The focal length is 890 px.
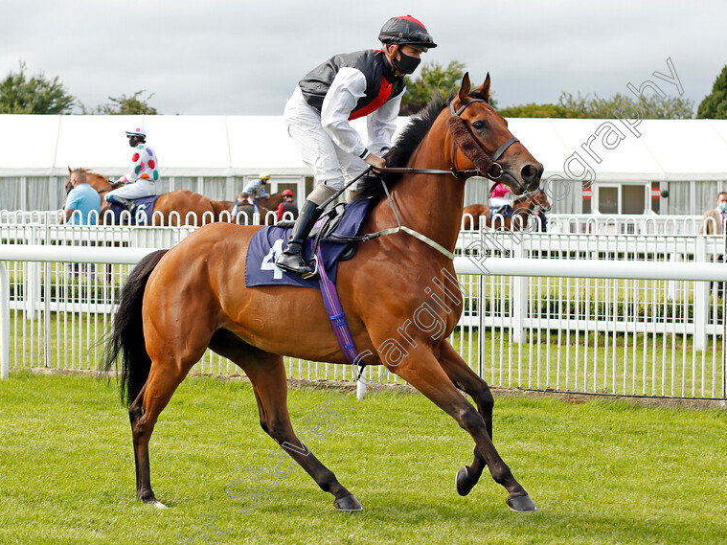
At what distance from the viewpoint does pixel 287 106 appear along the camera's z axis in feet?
15.9

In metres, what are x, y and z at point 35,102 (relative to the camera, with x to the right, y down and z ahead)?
(-19.68, -10.18, 53.28)

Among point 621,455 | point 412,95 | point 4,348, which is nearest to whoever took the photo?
point 621,455

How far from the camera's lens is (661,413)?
638cm

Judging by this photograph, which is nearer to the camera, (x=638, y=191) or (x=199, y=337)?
(x=199, y=337)

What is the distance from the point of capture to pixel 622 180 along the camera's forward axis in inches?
926

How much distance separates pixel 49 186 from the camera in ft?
81.0

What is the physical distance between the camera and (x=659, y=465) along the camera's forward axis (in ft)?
16.9

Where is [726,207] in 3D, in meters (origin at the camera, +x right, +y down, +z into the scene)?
(5.91, -1.06, 14.39)

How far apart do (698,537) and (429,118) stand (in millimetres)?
2348

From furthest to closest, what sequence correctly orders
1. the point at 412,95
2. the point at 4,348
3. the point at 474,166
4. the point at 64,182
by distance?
the point at 412,95 > the point at 64,182 > the point at 4,348 > the point at 474,166

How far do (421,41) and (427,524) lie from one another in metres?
2.33

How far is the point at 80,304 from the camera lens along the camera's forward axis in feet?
26.8

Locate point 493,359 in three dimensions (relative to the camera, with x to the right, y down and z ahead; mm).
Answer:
(1037, 694, 7046)

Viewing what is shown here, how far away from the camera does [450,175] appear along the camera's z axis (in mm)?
4291

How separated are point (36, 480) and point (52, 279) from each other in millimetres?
3962

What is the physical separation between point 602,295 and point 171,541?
4.74m

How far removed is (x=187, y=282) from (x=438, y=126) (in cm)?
156

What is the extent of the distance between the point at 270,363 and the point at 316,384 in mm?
2289

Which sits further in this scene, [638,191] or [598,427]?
[638,191]

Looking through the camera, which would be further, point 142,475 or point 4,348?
point 4,348

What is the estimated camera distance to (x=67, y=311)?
8.30 metres

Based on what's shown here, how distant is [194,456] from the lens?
5.35 meters
